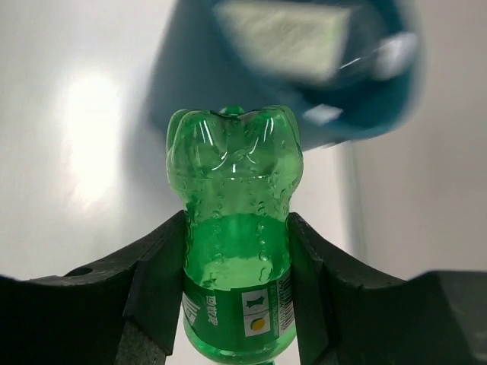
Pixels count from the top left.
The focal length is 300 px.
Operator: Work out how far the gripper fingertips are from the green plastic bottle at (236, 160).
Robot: It's 1.8 inches.
